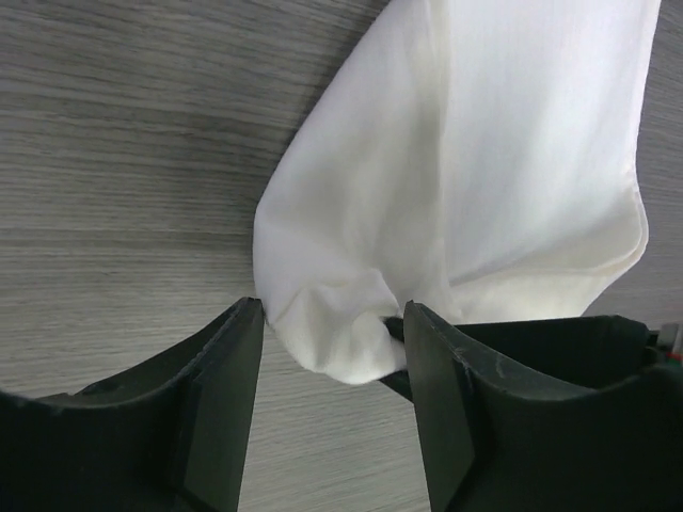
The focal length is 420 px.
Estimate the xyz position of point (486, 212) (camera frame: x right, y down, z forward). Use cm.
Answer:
(7.7, -2.5, 22.5)

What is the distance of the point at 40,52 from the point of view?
12.8 centimetres

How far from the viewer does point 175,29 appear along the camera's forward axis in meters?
0.14

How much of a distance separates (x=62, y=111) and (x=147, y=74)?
0.03m

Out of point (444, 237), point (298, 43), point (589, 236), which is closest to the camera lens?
point (298, 43)

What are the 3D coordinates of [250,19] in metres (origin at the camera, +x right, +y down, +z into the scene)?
(-0.033, -0.086, 0.150)

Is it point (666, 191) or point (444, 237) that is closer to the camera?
point (444, 237)

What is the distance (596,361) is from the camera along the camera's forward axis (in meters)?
0.12

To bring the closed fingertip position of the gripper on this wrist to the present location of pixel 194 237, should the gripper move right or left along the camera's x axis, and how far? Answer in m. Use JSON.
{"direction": "left", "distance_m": 0.056}

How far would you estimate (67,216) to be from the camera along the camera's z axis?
14.6cm

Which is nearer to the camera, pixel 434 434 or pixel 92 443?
pixel 92 443

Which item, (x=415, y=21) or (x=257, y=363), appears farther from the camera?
(x=415, y=21)

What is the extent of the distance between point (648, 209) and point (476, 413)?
31.3 cm

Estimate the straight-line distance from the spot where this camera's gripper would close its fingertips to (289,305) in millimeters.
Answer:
33

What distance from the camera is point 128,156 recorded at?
5.82 inches

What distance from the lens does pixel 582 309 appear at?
0.929 ft

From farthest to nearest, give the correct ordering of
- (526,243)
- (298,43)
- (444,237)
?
(526,243)
(444,237)
(298,43)

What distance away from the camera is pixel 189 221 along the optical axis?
6.49 inches

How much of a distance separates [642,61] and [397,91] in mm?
167

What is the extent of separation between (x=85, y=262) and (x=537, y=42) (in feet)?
0.74

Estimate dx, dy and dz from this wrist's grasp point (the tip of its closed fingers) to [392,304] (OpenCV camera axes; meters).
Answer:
(0.027, 0.004, 0.049)

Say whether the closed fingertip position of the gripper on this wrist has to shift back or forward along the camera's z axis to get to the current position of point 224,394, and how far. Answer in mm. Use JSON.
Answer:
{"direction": "back", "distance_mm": 51}

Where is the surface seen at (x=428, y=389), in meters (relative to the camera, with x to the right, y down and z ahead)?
(0.023, 0.035, 0.110)

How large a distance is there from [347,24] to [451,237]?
4.44 inches

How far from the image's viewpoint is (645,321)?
0.36 metres

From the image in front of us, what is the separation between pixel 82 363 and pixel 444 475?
0.14 meters

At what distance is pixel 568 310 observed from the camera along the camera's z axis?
0.903ft
